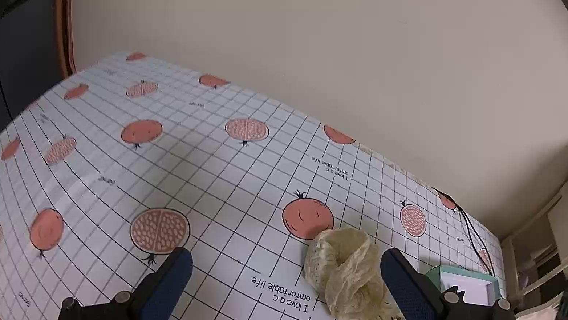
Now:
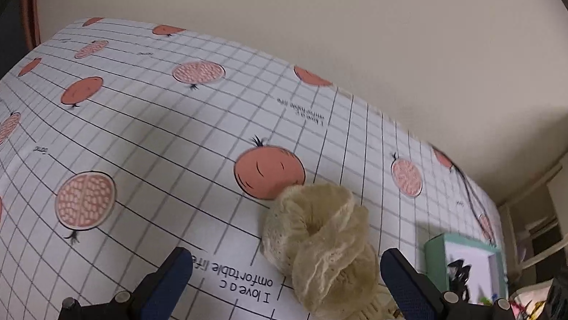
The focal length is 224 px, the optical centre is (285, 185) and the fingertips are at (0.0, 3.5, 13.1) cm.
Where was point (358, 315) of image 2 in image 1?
out of view
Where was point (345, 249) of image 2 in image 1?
[362, 274]
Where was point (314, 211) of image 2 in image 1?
[340, 249]
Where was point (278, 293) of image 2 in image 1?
[313, 305]
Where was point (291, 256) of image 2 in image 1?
[325, 279]
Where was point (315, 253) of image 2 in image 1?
[342, 276]
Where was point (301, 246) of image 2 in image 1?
[332, 271]
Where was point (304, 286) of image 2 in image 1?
[334, 298]
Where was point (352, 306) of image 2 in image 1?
[365, 316]
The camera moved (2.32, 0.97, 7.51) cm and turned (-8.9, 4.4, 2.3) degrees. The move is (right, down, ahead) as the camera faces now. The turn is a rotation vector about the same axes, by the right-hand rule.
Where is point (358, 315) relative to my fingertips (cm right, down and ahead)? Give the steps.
In image 1: out of view, so can't triangulate
Depth ≈ 14.7 cm
Right of the camera ≈ 5.7 cm
Down from the camera ≈ 10.2 cm
From the fingertips = (right, down, depth) - fingertips = (5.7, 10.2, 14.7) - (0.0, 3.5, 13.1) = (5.7, 6.7, 1.6) cm
Between the fingers? no
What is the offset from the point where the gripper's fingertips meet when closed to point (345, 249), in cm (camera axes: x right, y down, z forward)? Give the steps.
In image 1: (362, 274)
Lens distortion: too large to triangulate
Depth ≈ 14.9 cm
Right of the camera ≈ 4.3 cm
Down from the camera ≈ 4.5 cm
From the fingertips = (right, down, depth) - fingertips = (4.3, 4.5, 14.9) - (0.0, 3.5, 13.1) = (4.3, 1.0, 1.8) cm
Between the fingers? maybe
